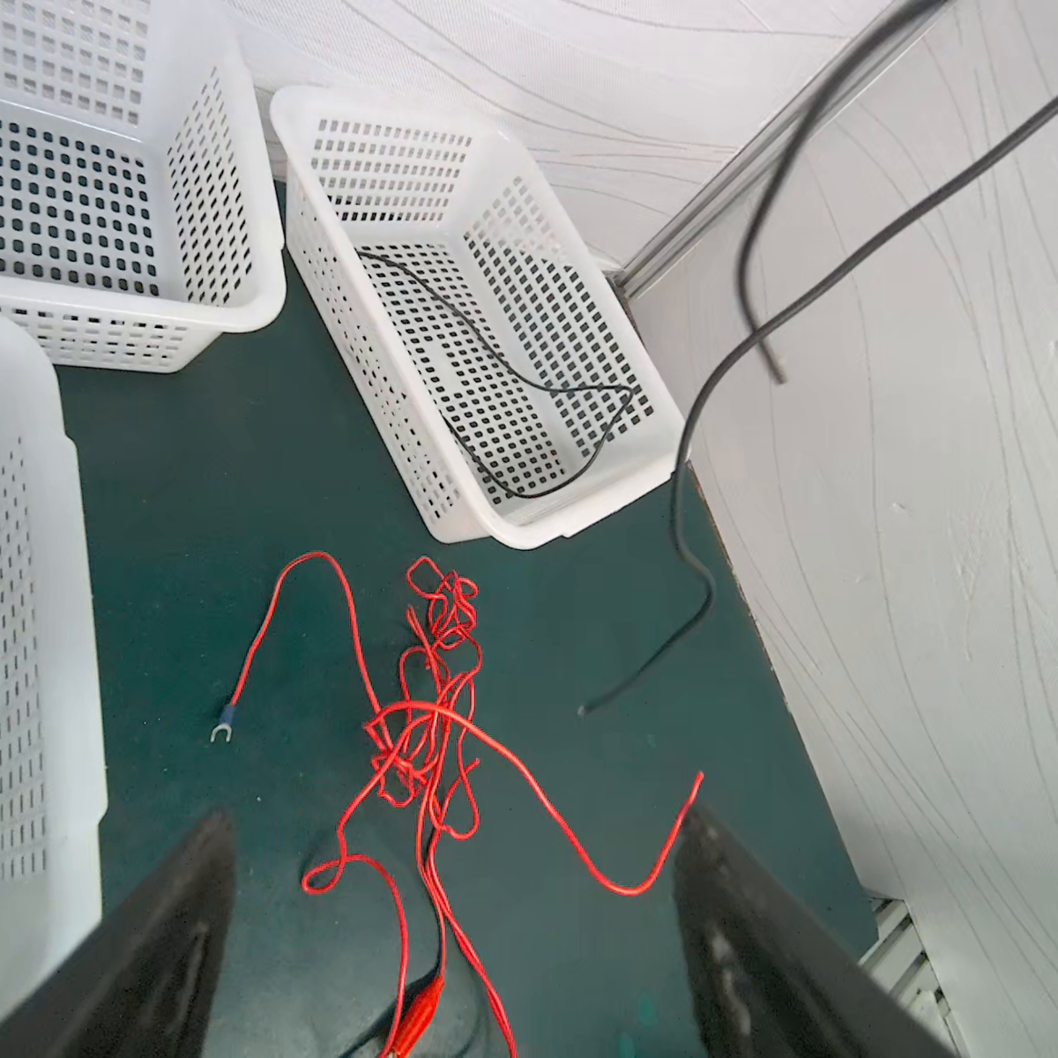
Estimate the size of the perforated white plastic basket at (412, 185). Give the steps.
Physical size ≈ 35.0 cm
Edges: (357, 97), (584, 527)
Size in the image = sqrt((584 - 357)^2 + (527 - 97)^2) = 486 px
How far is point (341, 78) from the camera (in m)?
0.480
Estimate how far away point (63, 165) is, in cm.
40.8
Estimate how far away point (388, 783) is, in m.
0.370
